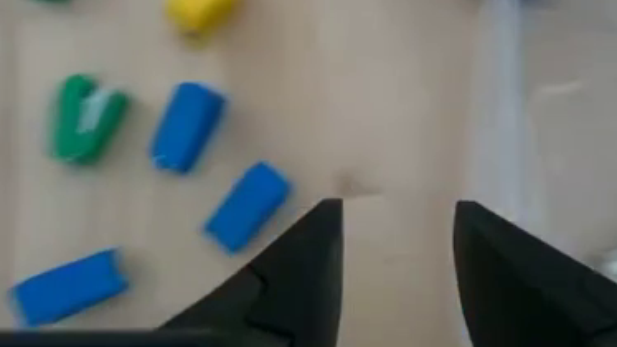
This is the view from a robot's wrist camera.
To tow the blue stapler at pixel (246, 204) farther from the green stapler at pixel (80, 114), which way should the robot drag it, left or right? -> Right
Trimming the picture from its right side, which would disappear sooner: the blue stapler at pixel (246, 204) or the green stapler at pixel (80, 114)? -> The blue stapler
